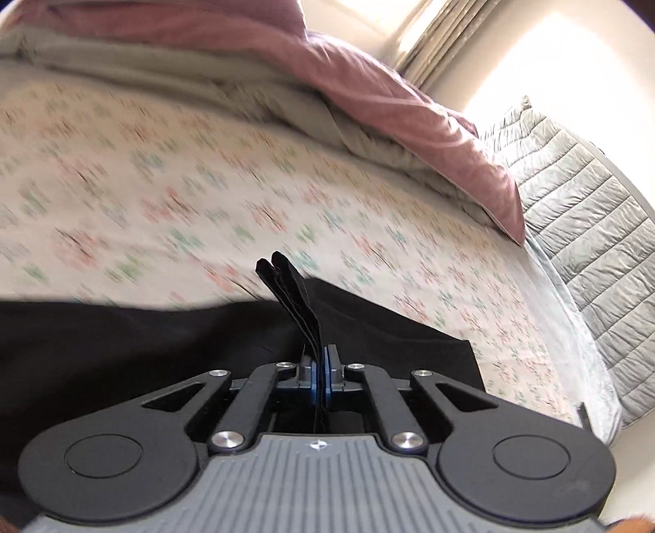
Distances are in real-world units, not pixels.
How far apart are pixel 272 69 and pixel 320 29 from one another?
6.206 ft

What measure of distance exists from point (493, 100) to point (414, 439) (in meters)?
2.244

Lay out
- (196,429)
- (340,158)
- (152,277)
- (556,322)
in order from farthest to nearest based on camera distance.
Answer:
1. (556,322)
2. (340,158)
3. (152,277)
4. (196,429)

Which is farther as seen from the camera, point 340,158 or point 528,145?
point 528,145

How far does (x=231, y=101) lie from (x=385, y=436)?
0.533 meters

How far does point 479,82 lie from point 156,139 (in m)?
2.352

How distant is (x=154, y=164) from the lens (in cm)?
27.0

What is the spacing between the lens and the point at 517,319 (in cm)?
48.7

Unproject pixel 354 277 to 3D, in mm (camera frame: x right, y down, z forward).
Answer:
(38, -2, 317)

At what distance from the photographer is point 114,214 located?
0.211 m

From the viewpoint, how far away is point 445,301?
0.383 meters

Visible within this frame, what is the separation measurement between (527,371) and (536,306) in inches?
13.28

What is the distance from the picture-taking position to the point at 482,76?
5.441ft

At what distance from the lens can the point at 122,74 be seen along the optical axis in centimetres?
34.9

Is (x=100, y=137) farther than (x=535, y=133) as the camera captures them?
No

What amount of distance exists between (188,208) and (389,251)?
0.254 metres

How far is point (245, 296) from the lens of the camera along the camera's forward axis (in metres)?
0.234

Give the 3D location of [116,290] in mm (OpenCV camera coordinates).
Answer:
(-141, 7, 178)

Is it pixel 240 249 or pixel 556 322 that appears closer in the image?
pixel 240 249

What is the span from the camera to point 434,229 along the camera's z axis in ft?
1.749

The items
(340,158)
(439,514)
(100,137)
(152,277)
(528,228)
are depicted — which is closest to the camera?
(439,514)

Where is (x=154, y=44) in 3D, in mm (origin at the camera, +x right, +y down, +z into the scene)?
(-285, -407, 350)

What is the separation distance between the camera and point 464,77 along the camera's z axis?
1.815 metres
